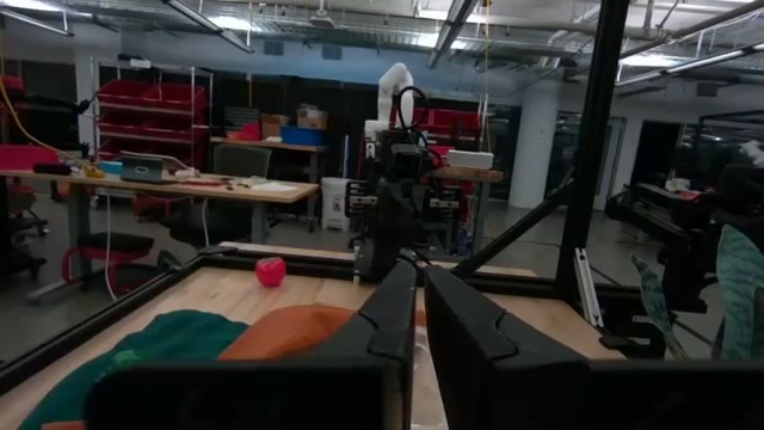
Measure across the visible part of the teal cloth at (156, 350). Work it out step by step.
True size ≈ 22.4 cm
Endpoints: (38, 403), (227, 319)
Size in the image = √((227 − 38)² + (403 − 319)²) = 207 px
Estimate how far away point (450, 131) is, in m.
4.031
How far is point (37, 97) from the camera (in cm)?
249.3
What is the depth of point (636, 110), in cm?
483.5
